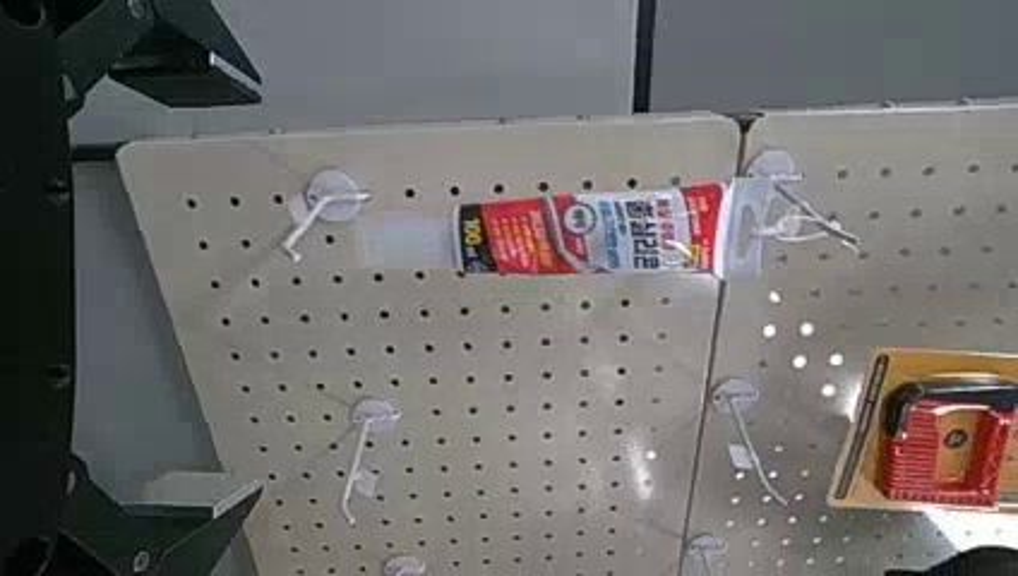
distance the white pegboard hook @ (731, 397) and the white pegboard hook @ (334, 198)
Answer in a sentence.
The direct distance between the white pegboard hook @ (731, 397) and the white pegboard hook @ (334, 198) works out to 12.9 in.
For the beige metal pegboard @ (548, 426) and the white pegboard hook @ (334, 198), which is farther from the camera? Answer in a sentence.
Comparing how far the beige metal pegboard @ (548, 426) and the white pegboard hook @ (334, 198) are from the camera, the farther is the beige metal pegboard.
